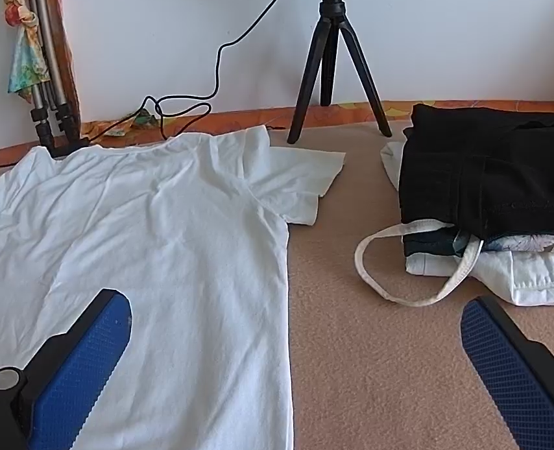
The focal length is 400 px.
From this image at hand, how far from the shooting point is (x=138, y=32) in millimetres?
530

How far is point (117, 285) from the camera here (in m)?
0.33

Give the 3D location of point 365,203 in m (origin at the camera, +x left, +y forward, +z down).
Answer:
(-0.087, 0.387, -0.020)

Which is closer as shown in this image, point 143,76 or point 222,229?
point 222,229

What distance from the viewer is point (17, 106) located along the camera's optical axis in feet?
1.96

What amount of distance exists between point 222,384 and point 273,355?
0.04 meters

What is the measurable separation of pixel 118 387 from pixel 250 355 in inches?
3.80

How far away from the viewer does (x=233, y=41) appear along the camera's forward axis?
544mm

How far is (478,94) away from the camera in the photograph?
582 millimetres

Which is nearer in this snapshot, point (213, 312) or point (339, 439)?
point (339, 439)

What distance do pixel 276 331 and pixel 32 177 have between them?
0.41 m

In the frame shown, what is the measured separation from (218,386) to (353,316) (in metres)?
0.11

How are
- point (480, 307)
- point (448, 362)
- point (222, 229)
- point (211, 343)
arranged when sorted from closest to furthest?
point (480, 307) < point (448, 362) < point (211, 343) < point (222, 229)

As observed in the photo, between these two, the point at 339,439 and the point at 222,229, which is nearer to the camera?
the point at 339,439

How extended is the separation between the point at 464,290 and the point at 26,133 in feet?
2.43

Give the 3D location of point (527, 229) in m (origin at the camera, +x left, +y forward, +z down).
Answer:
(-0.186, 0.258, 0.007)

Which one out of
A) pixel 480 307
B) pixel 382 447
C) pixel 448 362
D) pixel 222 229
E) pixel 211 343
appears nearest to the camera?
pixel 480 307

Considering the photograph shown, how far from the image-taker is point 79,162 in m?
0.51

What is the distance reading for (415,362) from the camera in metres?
0.25

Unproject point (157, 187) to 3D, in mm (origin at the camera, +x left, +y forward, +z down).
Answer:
(137, 444, -42)

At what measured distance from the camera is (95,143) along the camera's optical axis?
1.884 ft

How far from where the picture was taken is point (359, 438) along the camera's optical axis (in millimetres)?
210

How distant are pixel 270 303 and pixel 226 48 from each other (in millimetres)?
417
